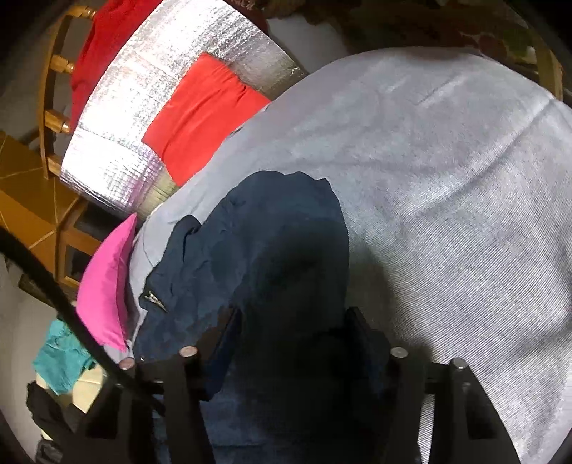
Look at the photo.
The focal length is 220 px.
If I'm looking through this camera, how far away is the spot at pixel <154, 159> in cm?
71.2
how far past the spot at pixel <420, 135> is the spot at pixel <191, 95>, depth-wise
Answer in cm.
36.9
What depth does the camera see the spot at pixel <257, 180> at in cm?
19.4
